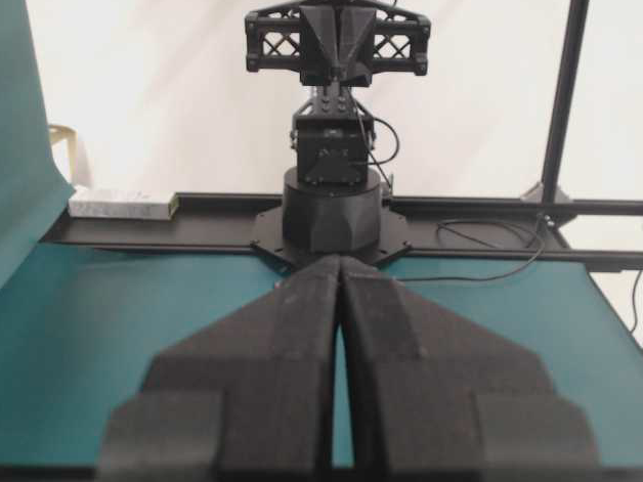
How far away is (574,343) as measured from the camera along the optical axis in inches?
20.12

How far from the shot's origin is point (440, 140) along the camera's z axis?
1.023m

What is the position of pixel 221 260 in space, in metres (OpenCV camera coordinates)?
(-0.093, 0.018, 0.607)

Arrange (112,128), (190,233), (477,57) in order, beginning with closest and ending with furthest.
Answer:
(190,233)
(477,57)
(112,128)

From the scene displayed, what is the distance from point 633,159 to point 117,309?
0.829m

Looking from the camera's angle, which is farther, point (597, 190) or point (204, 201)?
point (597, 190)

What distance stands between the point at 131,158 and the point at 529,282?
711 millimetres

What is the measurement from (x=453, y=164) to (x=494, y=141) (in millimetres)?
71

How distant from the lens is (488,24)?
92.7cm

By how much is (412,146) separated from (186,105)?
1.177 feet

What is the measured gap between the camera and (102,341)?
501 mm

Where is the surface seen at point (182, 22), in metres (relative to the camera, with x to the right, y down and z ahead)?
(-0.203, -0.320, 0.946)

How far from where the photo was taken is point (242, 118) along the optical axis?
3.336ft

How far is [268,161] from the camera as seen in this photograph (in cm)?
105.1

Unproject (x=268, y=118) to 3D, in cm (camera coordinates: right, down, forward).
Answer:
(-8.2, -19.2, 101.4)

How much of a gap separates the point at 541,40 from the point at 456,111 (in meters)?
0.154

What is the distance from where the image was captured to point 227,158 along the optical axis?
3.454ft

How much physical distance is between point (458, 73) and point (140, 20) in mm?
473

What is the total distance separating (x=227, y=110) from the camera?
1011 millimetres

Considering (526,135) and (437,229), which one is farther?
(526,135)

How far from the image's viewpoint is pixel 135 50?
97.1 cm

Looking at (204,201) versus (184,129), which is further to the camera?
(184,129)

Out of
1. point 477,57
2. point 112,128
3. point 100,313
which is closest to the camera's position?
point 100,313
